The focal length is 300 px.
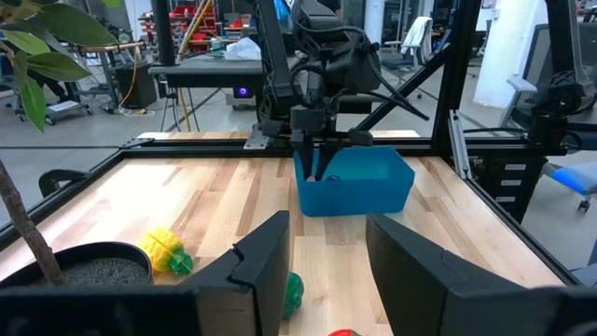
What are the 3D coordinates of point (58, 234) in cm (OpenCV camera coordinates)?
(-41.7, 11.0, 51.3)

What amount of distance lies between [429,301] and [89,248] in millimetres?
379

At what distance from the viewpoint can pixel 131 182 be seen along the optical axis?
69.4 centimetres

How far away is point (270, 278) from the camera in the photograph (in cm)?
7.2

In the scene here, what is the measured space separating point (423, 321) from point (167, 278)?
42.2 centimetres

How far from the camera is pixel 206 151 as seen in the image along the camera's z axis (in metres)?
0.823

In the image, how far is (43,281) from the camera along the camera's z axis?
0.303 m

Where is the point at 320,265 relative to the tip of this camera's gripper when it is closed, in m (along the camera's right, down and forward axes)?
(0.019, 0.124, 0.347)

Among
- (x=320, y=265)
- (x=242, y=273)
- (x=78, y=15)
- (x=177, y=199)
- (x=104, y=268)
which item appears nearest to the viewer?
(x=242, y=273)

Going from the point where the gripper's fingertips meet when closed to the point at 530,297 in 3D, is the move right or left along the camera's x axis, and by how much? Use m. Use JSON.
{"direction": "right", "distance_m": 0.020}

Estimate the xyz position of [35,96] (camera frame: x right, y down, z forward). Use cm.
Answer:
(-17.6, -4.9, 19.9)

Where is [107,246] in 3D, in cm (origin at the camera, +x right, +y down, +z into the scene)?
(-22.0, 8.7, 34.1)

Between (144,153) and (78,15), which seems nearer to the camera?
(78,15)

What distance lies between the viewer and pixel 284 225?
9.2cm

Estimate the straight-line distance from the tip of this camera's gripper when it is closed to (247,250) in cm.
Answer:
4.3

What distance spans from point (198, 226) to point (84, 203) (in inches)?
10.34

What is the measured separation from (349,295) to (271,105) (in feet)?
1.314

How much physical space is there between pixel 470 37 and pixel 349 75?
395 mm

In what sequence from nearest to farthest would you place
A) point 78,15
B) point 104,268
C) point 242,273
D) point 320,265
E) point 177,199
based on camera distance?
point 242,273 < point 78,15 < point 104,268 < point 320,265 < point 177,199

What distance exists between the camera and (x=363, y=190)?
1.760 ft

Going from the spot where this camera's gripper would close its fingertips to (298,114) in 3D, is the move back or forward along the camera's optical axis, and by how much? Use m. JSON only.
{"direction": "forward", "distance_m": 0.347}

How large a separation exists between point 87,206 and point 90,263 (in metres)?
0.329

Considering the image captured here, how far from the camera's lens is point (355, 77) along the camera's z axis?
42.1 cm

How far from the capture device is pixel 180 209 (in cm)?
59.2

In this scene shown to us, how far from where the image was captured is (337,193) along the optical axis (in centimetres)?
53.6

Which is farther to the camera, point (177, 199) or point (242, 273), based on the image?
point (177, 199)
